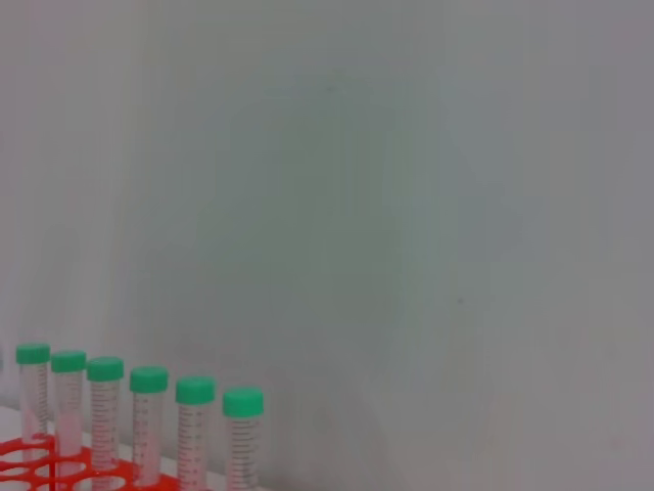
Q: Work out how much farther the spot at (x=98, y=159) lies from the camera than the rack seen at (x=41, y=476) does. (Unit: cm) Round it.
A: About 21 centimeters
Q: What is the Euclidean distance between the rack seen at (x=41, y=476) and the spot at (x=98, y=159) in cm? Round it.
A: About 30 centimeters
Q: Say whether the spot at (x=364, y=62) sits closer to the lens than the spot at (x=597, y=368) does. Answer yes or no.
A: No
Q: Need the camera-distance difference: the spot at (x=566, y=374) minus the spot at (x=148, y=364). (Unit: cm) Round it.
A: About -16 centimeters
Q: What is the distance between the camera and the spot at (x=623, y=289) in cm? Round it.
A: About 36 centimeters
